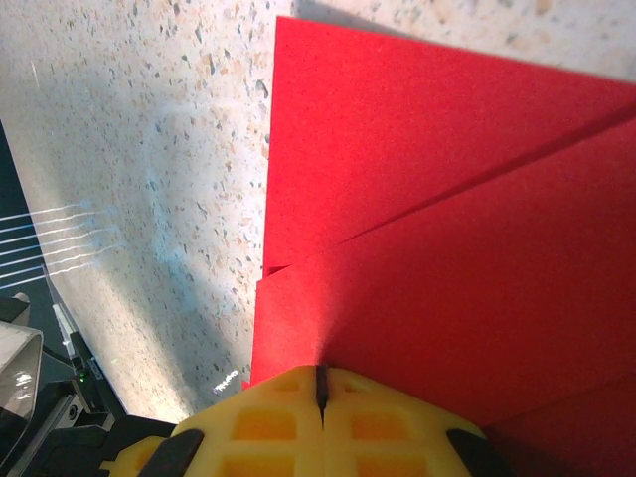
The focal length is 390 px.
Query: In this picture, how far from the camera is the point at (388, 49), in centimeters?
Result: ~6 centimeters
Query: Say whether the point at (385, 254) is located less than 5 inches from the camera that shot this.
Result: yes
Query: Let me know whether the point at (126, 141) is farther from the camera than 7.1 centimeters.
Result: yes
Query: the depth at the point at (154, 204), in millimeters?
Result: ~153 millimeters
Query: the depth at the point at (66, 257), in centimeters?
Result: ~39 centimeters
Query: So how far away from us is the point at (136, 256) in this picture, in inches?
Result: ~8 inches
